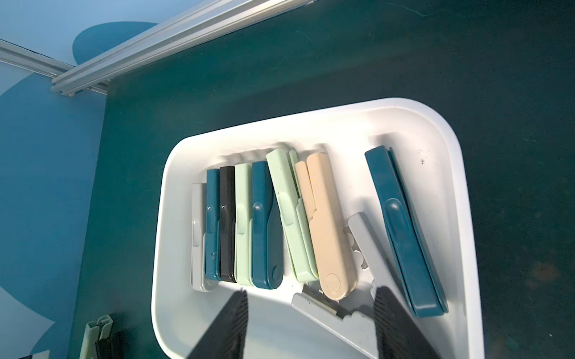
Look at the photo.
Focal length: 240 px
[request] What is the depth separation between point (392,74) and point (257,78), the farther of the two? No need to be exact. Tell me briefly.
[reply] The depth of point (257,78) exceeds that of point (392,74) by 0.11 m.
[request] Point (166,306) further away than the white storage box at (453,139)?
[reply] Yes
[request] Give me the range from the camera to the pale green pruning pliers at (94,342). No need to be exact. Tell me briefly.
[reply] The camera sees the pale green pruning pliers at (94,342) at a depth of 0.48 m.
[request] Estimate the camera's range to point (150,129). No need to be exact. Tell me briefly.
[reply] The camera is separated from point (150,129) by 0.51 m.
